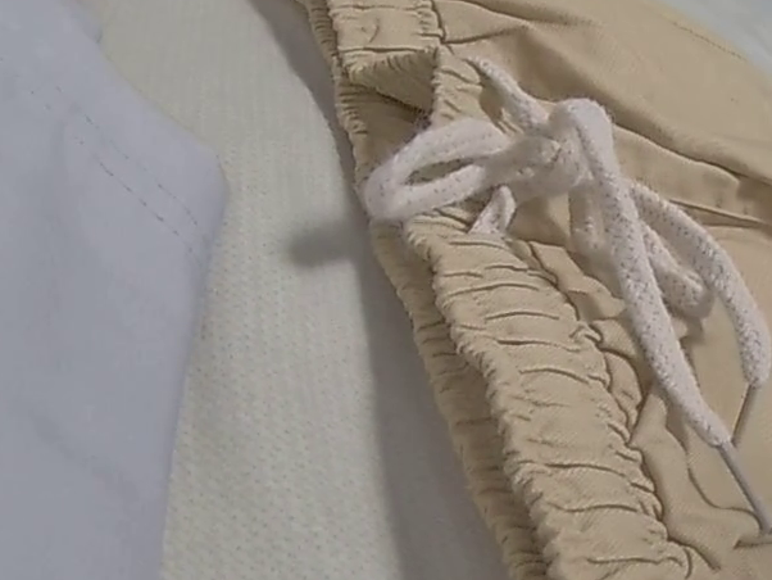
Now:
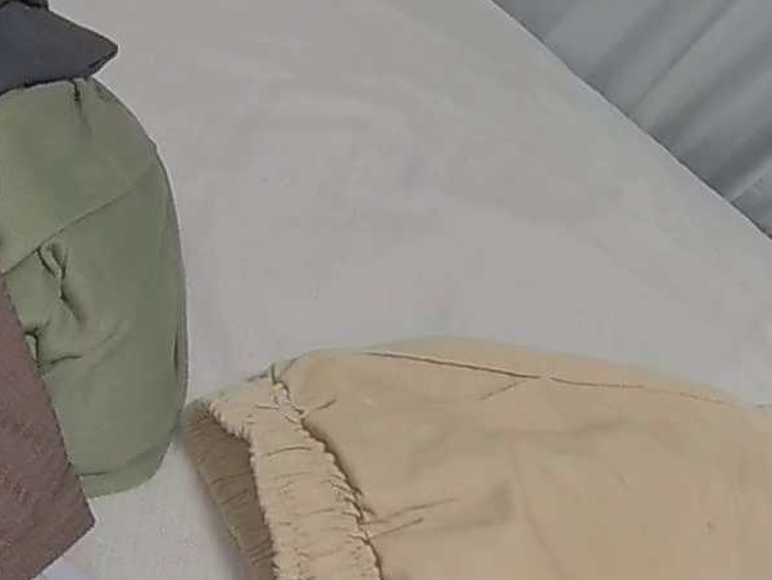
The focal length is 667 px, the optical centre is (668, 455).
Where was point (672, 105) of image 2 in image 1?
out of view
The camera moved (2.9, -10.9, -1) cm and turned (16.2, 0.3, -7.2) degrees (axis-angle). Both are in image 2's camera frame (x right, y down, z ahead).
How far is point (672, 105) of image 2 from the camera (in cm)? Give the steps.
In image 1: out of view, so can't triangulate
Depth ≈ 114.4 cm
